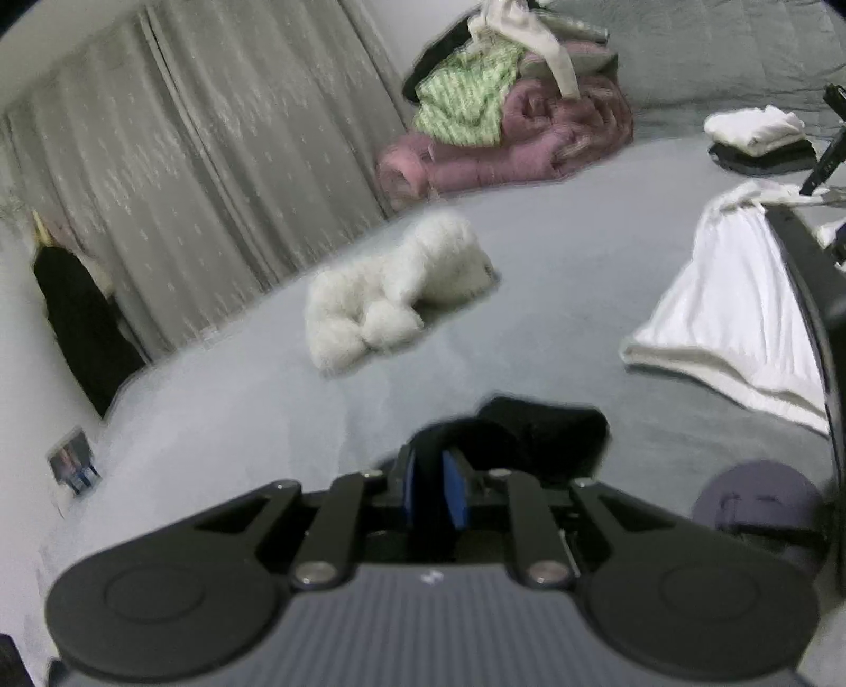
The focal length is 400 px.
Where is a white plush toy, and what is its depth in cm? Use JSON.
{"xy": [359, 308], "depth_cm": 52.8}
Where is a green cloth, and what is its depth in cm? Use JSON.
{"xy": [462, 96], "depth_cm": 103.9}
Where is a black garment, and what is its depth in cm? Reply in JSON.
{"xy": [101, 359], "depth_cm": 153.8}
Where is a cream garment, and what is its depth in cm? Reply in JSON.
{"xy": [727, 325], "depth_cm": 23.4}
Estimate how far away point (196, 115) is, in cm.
166.0
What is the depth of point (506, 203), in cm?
91.6
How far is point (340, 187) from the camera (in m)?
2.21
